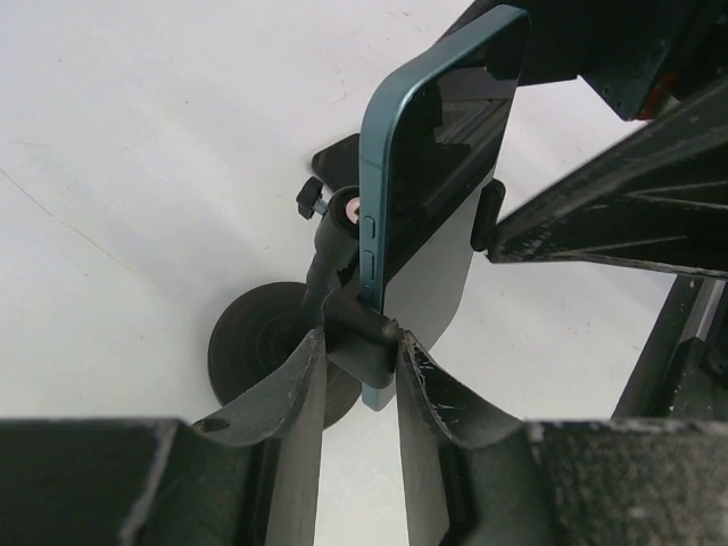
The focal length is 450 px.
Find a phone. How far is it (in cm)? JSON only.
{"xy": [433, 125], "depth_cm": 10.7}
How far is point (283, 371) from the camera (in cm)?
10.5
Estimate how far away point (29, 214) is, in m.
0.315
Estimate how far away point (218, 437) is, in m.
0.069
